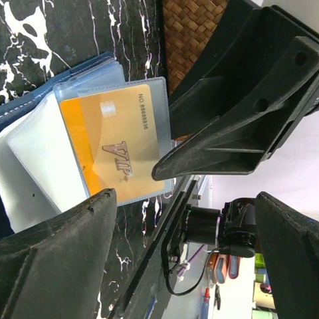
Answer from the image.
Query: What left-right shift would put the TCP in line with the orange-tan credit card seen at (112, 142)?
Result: Left: 4.7 centimeters.
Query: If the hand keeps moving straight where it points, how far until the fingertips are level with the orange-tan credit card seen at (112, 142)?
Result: Approx. 4.8 centimeters.
